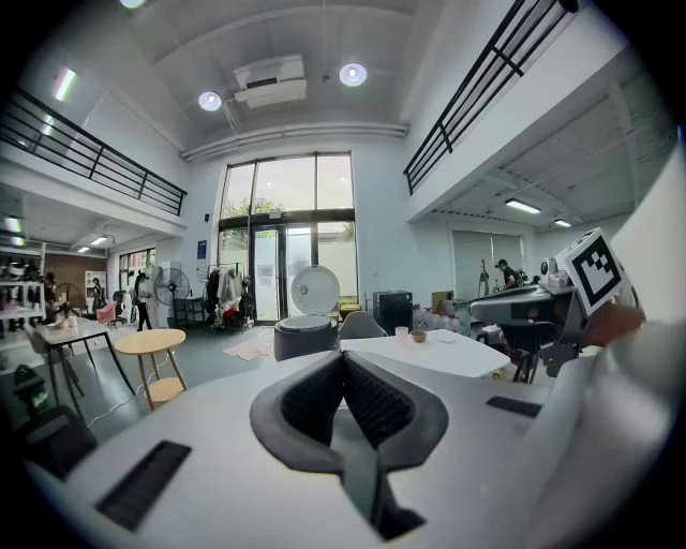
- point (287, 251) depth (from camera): 13 feet
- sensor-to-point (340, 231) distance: 13 feet
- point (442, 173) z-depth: 7 feet
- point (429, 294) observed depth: 12 feet
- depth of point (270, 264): 13 feet
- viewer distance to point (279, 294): 12 feet
